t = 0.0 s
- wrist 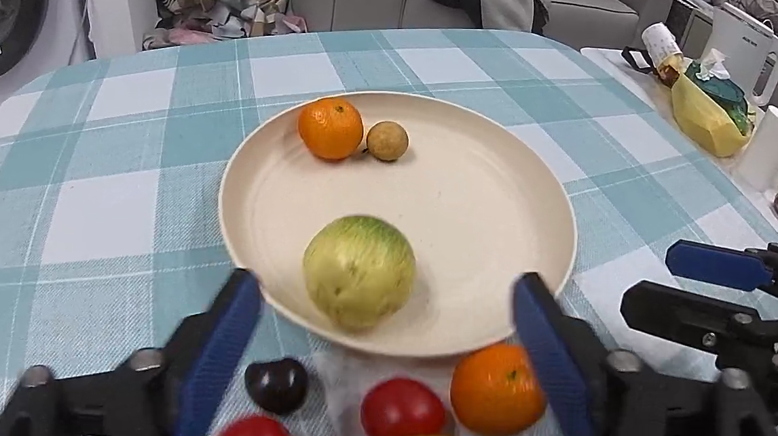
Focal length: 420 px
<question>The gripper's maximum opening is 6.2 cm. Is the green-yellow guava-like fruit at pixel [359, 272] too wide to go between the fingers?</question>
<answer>no</answer>
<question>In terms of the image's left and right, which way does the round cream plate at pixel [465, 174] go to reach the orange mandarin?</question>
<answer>left</answer>
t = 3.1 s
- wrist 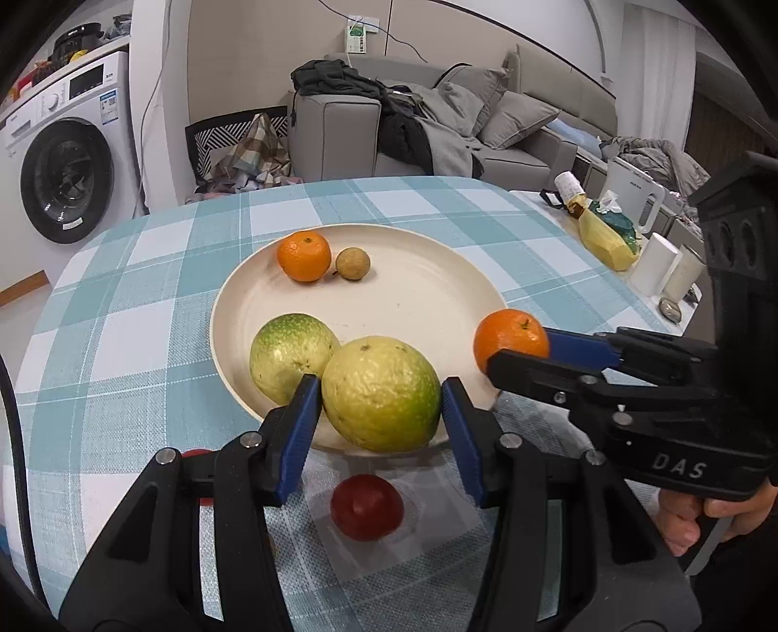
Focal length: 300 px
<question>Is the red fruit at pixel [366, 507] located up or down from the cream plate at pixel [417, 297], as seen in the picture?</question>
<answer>down</answer>
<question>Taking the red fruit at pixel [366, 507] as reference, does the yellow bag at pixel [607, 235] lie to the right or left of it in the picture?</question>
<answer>right</answer>
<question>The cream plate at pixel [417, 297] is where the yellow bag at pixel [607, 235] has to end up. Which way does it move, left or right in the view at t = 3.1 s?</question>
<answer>left</answer>
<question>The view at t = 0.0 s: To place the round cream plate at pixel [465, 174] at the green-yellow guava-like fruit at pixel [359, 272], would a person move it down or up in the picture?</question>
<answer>down</answer>
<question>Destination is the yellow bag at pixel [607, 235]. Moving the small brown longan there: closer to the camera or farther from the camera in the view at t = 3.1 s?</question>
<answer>farther</answer>
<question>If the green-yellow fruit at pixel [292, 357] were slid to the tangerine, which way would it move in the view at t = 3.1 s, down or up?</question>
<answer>up</answer>
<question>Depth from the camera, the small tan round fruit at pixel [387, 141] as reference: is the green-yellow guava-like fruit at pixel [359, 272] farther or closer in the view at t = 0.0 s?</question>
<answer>closer</answer>
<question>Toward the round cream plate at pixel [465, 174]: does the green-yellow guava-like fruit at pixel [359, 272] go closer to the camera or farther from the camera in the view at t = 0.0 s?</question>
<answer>farther</answer>
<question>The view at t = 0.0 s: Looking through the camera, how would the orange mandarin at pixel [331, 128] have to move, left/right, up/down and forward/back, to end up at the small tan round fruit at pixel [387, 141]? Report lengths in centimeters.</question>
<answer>3.4 cm to the right, 0.7 cm down, 1.5 cm forward</answer>
